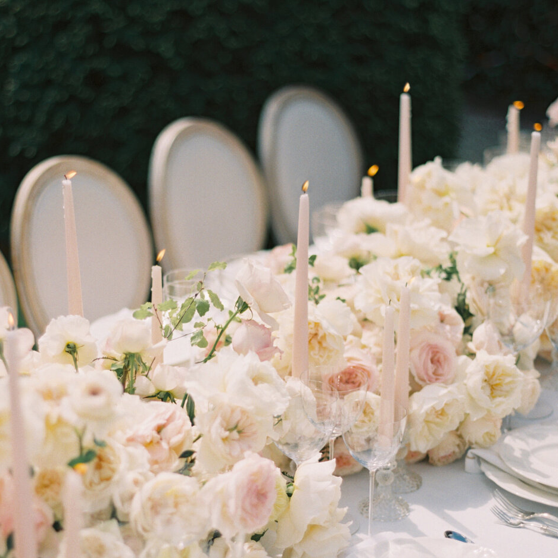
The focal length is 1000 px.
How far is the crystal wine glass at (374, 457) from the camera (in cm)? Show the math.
Opposite edges: (406, 416), (368, 533)
Physical span ≈ 17.2 cm
Span in the image = √((406 - 368)² + (533 - 416)²) = 123 px
Depth = focal length · physical span / span in the image = 1000 · 17.2 / 123 = 139.8 cm
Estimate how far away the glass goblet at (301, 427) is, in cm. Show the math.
Opposite edges: (307, 384), (286, 455)
Physical span ≈ 10.3 cm
Span in the image = √((307 - 286)² + (455 - 384)²) = 74 px
Depth = focal length · physical span / span in the image = 1000 · 10.3 / 74 = 139.2 cm
